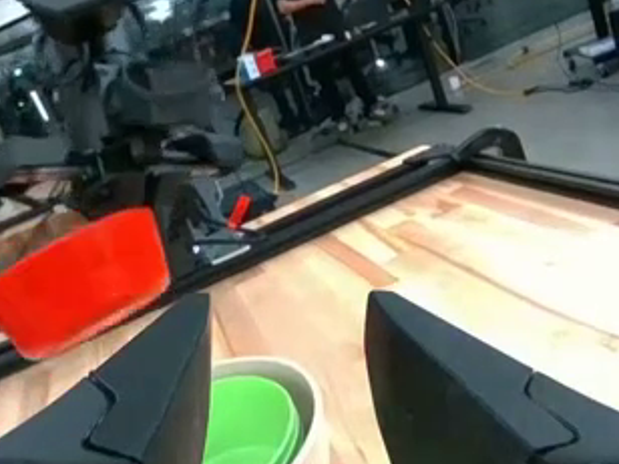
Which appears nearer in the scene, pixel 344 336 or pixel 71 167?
pixel 71 167

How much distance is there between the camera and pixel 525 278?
53.9 cm

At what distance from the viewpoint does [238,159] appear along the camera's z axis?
483mm

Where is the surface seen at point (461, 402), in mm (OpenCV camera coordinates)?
(17, 19, 75)

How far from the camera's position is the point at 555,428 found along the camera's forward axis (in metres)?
0.07

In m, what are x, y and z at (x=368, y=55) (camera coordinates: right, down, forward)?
(0.386, -1.189, 4.450)

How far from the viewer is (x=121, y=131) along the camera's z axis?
1.382 feet

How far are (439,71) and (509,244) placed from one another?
12.895 feet

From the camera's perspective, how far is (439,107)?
444.2cm

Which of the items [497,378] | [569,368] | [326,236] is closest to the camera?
[497,378]

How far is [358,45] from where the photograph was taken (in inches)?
164.24

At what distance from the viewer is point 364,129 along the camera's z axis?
4586 millimetres

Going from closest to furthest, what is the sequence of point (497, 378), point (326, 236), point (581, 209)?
point (497, 378)
point (581, 209)
point (326, 236)

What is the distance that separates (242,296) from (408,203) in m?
0.23

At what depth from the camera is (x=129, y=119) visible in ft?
1.36

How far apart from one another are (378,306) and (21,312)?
0.32 meters

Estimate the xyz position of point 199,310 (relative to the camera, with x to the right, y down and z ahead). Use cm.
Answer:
(-1.7, 1.2, 9.7)

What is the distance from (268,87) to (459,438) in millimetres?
4193

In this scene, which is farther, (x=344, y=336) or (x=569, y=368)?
(x=344, y=336)

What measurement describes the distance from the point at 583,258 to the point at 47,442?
531mm

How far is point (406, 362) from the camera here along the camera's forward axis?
90 millimetres

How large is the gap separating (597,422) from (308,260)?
66.9 cm

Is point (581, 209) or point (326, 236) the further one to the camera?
point (326, 236)
